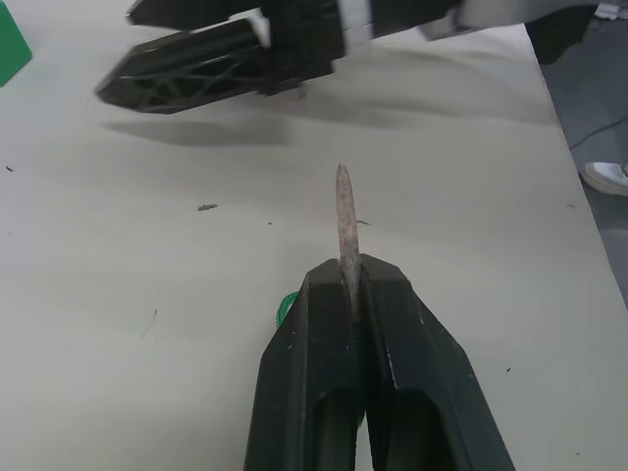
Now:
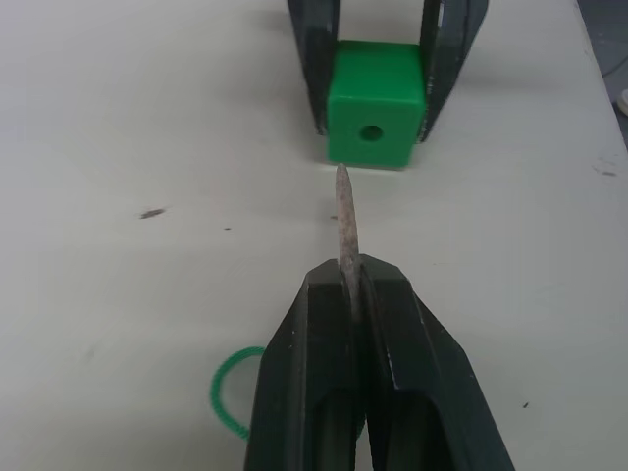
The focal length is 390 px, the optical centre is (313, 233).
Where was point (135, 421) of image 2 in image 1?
[191, 375]
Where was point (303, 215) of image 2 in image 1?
[328, 226]
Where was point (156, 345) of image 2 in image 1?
[208, 317]
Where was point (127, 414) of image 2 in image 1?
[183, 369]
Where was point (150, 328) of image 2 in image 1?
[203, 304]
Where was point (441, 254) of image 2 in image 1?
[438, 263]
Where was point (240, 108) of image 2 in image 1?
[277, 140]
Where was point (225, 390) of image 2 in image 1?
hidden
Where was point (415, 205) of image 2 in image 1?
[417, 225]
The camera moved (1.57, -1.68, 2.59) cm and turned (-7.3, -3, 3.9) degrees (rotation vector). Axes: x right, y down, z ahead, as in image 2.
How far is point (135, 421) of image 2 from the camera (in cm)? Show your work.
In image 1: (191, 375)
Lens distortion: small
Without the rotation = (191, 375) rotated by (7.3, 3, -3.9) degrees = (225, 326)
Shift in y = 326 - 421 = -95 px
Pixels from centre = 326 - 233 = 93 px
Depth = (focal length * move down - pixels from centre * move ahead) / shift = (390 * (-1.68) - 93 * 2.59) / (-95) = (-655.2 - 240.87) / (-95) = -896.07 / (-95) = 9.4 cm
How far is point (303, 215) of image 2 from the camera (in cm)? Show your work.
In image 1: (328, 226)
Lens distortion: small
Without the rotation = (328, 226) rotated by (7.3, 3, -3.9) degrees = (347, 174)
Shift in x = 347 - 303 = 44 px
Pixels from centre = 347 - 313 = 34 px
Depth = (focal length * move right - pixels from centre * move ahead) / shift = (390 * 1.57 - 34 * 2.59) / 44 = (612.3 - 88.06) / 44 = 524.24 / 44 = 11.9 cm
